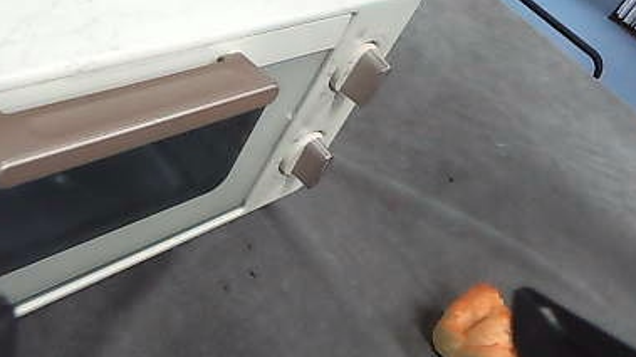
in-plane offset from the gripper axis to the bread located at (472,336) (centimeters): right by 13, then down by 23
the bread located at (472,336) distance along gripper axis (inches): 12
